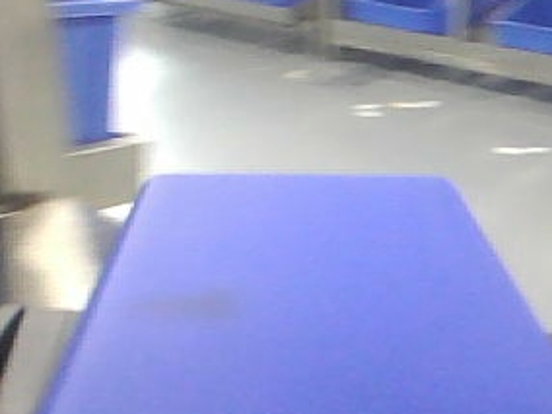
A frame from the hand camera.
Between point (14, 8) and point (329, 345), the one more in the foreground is point (329, 345).
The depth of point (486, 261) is 10.4 centimeters.
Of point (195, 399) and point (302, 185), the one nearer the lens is point (195, 399).
